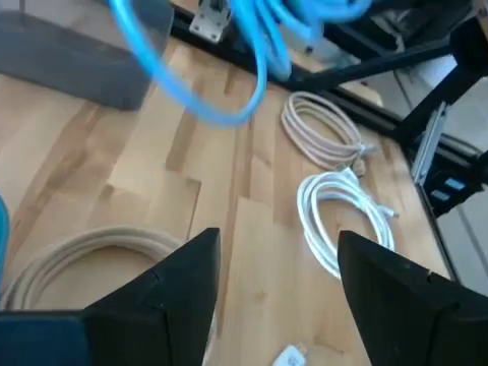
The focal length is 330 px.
To line up with the grey bin located at (55, 46), the gripper should sidestep left.
As viewed by the camera, the larger beige coil located at (89, 255) sits, relative to the gripper fingers, on the left.
The way the larger beige coil located at (89, 255) must go, vertically in the frame, to land at the grey bin located at (55, 46) is up.
